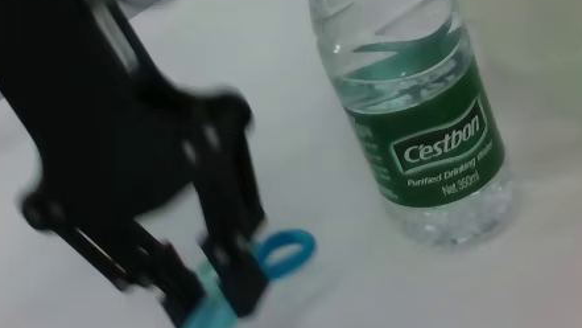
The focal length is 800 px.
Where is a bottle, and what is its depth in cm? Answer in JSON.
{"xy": [393, 46], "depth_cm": 31.3}
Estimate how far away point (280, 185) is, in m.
0.47
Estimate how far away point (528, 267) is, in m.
0.34
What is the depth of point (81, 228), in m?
0.29
